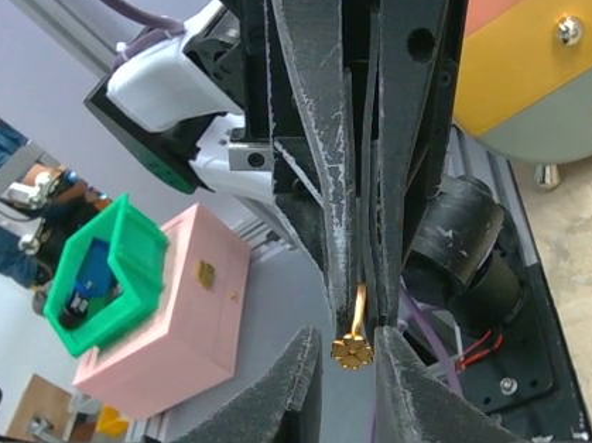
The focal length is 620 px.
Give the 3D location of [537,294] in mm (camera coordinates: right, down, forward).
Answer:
(204, 61, 498)

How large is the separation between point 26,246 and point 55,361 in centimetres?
168.8

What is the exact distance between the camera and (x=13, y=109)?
877mm

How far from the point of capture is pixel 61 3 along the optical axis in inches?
26.53

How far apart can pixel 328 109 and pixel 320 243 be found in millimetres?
45

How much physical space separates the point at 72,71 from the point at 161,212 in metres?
0.273

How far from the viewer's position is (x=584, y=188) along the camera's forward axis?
21.41 inches

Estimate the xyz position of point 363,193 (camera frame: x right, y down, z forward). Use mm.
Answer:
(18, -7, 163)

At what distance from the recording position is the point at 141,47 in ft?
1.553

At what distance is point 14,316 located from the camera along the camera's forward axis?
3.038 m

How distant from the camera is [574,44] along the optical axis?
475 mm

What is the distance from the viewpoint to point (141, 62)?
0.456 m

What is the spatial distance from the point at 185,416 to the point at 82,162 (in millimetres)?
422

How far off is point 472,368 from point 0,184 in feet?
3.096

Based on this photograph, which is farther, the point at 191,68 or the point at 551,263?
the point at 551,263

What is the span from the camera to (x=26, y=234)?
1.575m

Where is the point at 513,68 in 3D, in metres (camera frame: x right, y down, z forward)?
(0.177, -0.124, 0.493)

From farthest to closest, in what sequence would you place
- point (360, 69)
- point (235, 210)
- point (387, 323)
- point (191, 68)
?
point (235, 210) > point (191, 68) > point (360, 69) > point (387, 323)

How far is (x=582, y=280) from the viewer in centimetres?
48.3

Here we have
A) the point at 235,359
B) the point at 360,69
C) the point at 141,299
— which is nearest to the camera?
the point at 360,69

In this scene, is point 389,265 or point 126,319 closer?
point 389,265

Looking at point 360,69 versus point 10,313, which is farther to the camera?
point 10,313

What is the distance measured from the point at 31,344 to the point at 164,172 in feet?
9.155
